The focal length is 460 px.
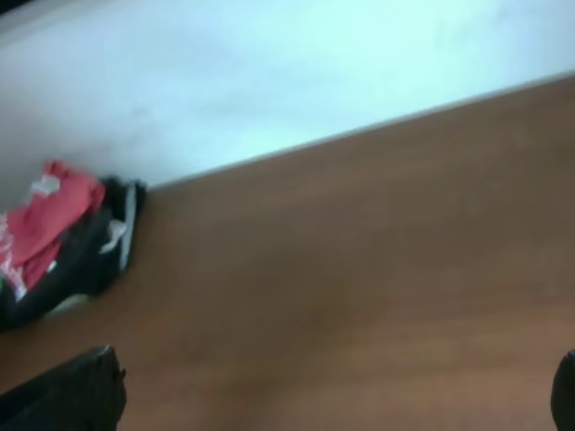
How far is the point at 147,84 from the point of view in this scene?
2.733 ft

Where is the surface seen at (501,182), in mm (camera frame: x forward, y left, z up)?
(626, -305, 46)

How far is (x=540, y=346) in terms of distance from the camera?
1.535 ft

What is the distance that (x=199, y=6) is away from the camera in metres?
0.712

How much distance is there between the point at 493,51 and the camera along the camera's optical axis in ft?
2.277

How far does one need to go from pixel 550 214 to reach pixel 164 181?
755 mm

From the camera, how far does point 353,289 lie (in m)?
0.624

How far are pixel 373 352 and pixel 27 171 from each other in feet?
2.821

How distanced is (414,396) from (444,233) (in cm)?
22.2

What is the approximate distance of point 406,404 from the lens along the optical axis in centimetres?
49.6

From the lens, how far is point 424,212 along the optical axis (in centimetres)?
65.5

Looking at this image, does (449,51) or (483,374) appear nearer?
(483,374)

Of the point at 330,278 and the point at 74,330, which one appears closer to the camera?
the point at 330,278

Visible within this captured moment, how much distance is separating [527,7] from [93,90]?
0.738 m

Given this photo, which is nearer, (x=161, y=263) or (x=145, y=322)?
(x=145, y=322)

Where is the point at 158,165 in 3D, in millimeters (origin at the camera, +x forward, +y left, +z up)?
(985, 262, 104)

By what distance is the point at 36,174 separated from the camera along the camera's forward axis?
3.443 ft

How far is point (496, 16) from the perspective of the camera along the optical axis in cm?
65.3

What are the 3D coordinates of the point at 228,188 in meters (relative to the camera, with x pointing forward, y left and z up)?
(0.907, 0.110, 0.052)

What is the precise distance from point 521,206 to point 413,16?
0.327 m

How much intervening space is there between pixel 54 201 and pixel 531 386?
0.799m

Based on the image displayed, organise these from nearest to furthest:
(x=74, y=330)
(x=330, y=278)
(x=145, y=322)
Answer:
(x=330, y=278)
(x=145, y=322)
(x=74, y=330)

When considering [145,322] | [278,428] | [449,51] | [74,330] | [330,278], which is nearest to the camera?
[278,428]
